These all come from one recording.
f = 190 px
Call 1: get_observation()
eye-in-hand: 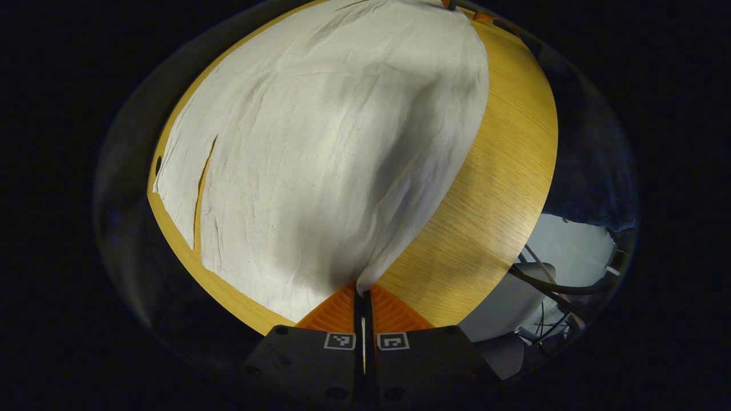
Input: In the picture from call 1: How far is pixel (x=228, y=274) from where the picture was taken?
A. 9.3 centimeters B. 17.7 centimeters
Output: B
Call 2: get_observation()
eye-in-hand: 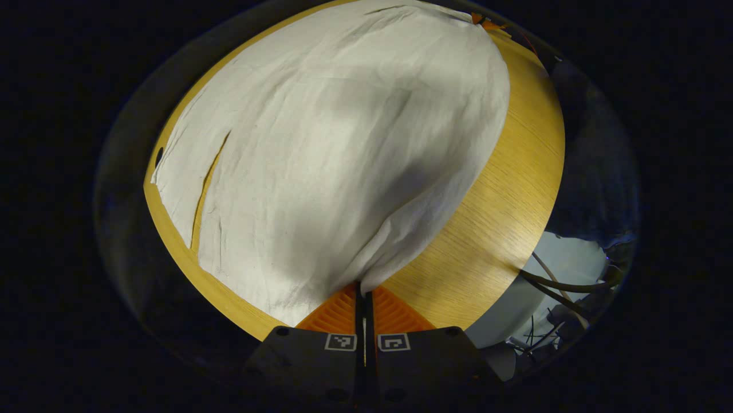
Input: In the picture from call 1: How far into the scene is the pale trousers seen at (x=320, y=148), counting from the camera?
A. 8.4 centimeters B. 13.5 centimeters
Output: B
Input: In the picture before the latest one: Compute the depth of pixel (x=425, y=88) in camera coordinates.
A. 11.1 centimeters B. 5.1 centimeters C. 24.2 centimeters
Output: A
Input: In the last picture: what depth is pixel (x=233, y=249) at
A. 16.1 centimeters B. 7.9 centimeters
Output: A
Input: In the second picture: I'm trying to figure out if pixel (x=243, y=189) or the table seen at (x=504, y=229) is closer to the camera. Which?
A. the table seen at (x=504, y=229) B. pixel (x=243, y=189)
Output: A
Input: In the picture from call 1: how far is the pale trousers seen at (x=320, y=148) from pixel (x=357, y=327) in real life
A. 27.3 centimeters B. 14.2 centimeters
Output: B
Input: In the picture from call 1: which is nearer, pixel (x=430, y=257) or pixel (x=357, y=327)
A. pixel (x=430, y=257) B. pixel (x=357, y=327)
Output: B
